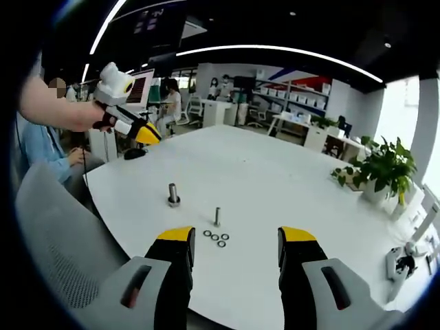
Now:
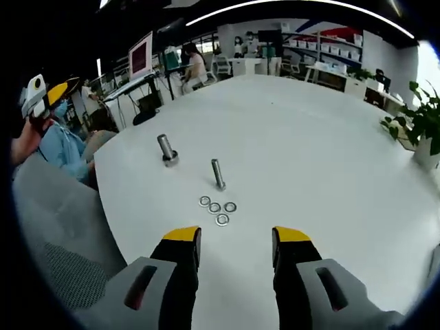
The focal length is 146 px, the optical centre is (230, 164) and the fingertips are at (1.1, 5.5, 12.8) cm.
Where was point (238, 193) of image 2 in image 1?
[232, 228]
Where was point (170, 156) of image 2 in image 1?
[175, 200]
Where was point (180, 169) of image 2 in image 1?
[182, 210]
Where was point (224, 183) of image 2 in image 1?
[219, 222]
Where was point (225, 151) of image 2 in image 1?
[217, 196]
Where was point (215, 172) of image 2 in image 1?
[216, 216]
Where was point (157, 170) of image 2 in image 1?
[162, 210]
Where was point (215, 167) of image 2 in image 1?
[217, 213]
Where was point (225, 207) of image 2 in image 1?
[222, 237]
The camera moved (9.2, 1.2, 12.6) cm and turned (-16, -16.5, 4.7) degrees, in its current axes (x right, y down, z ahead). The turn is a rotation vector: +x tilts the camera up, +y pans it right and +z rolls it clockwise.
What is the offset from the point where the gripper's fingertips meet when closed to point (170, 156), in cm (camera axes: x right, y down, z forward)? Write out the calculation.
In image 1: (175, 200)
Lens distortion: small
With the camera's turn undone = (175, 200) rotated by (16, 16.5, -4.7) degrees = (222, 160)
Parallax in x = 222 − 170 = 52 px
Pixels from centre = 222 − 230 = -8 px
Depth = (focal length × move right − pixels from centre × move ahead) / parallax = (146 × 9.2 − (-8) × 12.6) / 52 = (1343.2 − (-100.8)) / 52 = 1444 / 52 = 27.8 cm
Right of the camera ≈ -12.2 cm
Down from the camera ≈ -1.6 cm
From the fingertips = (right, down, depth) − fingertips = (-12.2, -1.6, 27.8) − (1.1, 5.5, 12.8) = (-13.3, -7.1, 15.0) cm
Between the fingers? no
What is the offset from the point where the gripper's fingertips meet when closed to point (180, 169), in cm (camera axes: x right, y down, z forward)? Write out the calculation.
In image 1: (182, 210)
Lens distortion: small
With the camera's turn undone = (182, 210) rotated by (16, 16.5, -4.7) degrees = (229, 168)
Parallax in x = 229 − 180 = 49 px
Pixels from centre = 229 − 230 = -1 px
Depth = (focal length × move right − pixels from centre × move ahead) / parallax = (146 × 9.2 − (-1) × 12.6) / 49 = (1343.2 − (-12.6)) / 49 = 1355.8 / 49 = 27.7 cm
Right of the camera ≈ -10.0 cm
Down from the camera ≈ 1.1 cm
From the fingertips = (right, down, depth) − fingertips = (-10.0, 1.1, 27.7) − (1.1, 5.5, 12.8) = (-11.1, -4.4, 14.9) cm
Between the fingers? no
